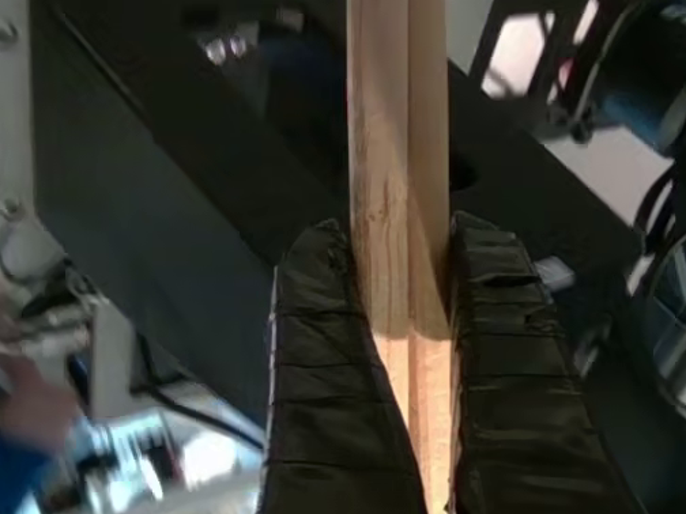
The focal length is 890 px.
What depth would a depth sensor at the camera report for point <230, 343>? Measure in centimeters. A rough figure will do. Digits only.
30
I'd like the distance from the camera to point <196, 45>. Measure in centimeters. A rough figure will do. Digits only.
35
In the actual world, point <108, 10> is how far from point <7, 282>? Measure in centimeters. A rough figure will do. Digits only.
19
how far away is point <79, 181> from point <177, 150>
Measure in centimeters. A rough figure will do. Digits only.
9
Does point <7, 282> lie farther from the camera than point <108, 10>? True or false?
true
